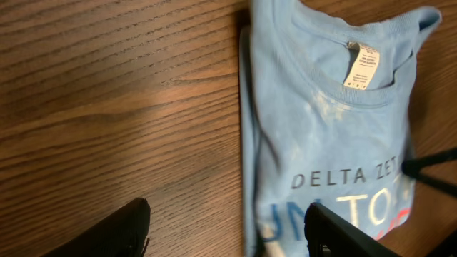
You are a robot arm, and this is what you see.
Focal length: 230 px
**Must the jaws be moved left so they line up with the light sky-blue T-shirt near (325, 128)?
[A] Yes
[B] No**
[B] No

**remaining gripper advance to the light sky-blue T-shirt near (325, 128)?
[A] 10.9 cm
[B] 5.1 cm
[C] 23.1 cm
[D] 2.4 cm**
[A] 10.9 cm

